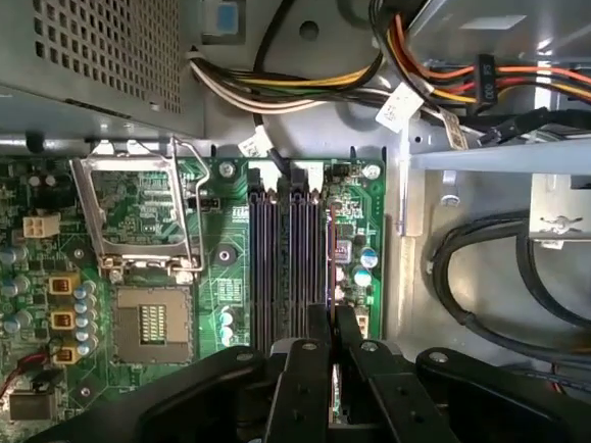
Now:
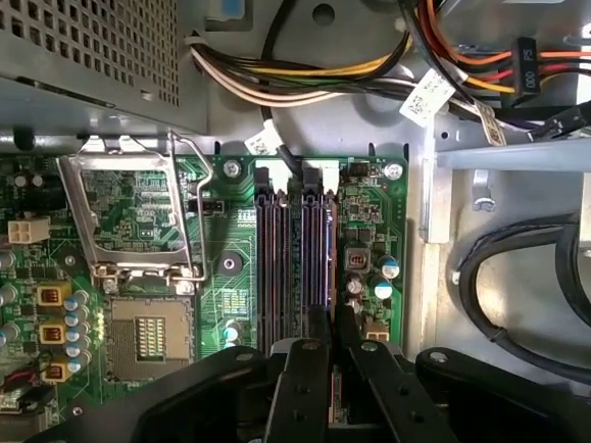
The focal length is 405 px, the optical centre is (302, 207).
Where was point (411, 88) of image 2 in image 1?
[387, 97]
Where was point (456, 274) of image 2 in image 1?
[430, 264]
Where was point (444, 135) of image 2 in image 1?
[417, 139]
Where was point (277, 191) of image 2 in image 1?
[267, 189]
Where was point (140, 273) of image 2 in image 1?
[143, 264]
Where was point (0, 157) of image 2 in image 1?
[14, 159]
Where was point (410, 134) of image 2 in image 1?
[387, 138]
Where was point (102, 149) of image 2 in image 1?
[111, 152]
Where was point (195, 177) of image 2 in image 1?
[193, 177]
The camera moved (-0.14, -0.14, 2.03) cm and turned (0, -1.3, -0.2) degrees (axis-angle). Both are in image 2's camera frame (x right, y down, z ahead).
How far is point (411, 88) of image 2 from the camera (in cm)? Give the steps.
In image 1: (387, 97)
Lens distortion: small
Without the rotation = (387, 97) rotated by (0, 1.3, 0.2) degrees = (397, 97)
Disparity in x = 397 − 411 = -14 px
Pixels from centre = 397 − 302 = 95 px
Depth = (focal length × move right − pixels from centre × move ahead) ÷ disparity = (405 × (-0.14) − 95 × 2.03) ÷ (-14) = (-56.7 − 192.85) ÷ (-14) = -249.55 ÷ (-14) = 17.8 cm
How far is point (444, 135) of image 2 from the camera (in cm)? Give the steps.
In image 1: (417, 139)
Lens distortion: small
Without the rotation = (417, 139) rotated by (0, 1.3, 0.2) degrees = (427, 139)
Disparity in x = 427 − 444 = -17 px
Pixels from centre = 427 − 302 = 125 px
Depth = (focal length × move right − pixels from centre × move ahead) ÷ disparity = (405 × (-0.14) − 125 × 2.03) ÷ (-17) = (-56.7 − 253.75) ÷ (-17) = -310.45 ÷ (-17) = 18.3 cm
